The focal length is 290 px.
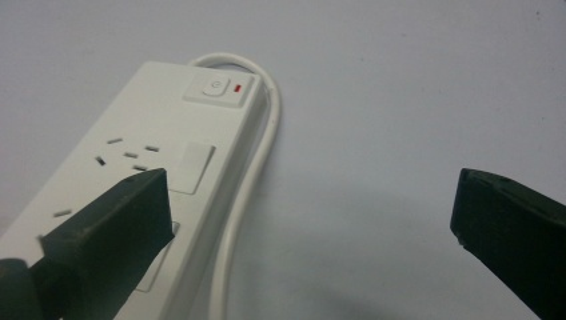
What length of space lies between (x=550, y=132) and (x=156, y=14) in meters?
0.33

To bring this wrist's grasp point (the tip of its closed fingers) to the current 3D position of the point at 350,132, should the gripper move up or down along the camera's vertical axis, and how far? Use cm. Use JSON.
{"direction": "up", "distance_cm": 2.4}

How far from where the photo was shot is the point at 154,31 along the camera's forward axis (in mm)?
265

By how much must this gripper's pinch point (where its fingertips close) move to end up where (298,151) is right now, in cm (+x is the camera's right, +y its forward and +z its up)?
(0.1, 6.7, 1.2)

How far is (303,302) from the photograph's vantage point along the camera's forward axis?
13.1cm

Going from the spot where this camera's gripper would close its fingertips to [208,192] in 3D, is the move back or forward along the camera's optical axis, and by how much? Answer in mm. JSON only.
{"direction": "forward", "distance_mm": 26}

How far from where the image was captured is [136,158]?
151 millimetres

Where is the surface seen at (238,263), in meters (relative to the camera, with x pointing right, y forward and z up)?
(-0.022, 0.142, -0.051)

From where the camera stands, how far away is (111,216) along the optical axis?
6.4 cm

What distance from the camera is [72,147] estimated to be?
189 millimetres

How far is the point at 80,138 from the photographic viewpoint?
0.633ft

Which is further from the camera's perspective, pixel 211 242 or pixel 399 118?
pixel 399 118

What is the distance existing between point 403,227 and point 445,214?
0.02 meters

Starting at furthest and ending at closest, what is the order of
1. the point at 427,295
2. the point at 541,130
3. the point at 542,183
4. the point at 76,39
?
the point at 76,39 → the point at 541,130 → the point at 542,183 → the point at 427,295

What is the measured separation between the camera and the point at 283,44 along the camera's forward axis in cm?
24.4

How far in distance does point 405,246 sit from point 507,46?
0.20 meters

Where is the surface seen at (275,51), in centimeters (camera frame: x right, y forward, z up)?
(-0.6, 23.9, 8.9)

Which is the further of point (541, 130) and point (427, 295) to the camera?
point (541, 130)

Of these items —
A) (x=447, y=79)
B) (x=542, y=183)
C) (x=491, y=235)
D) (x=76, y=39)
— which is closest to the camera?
(x=491, y=235)

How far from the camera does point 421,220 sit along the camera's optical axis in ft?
0.50

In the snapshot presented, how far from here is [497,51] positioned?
23.0 cm

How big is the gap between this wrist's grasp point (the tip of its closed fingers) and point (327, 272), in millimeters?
56

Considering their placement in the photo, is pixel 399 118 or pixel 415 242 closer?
pixel 415 242

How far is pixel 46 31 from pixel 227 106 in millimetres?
234

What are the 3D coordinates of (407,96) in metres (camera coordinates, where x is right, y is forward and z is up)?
(0.088, 0.204, 0.044)

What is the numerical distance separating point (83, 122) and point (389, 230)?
211 millimetres

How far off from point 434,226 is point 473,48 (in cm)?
16.8
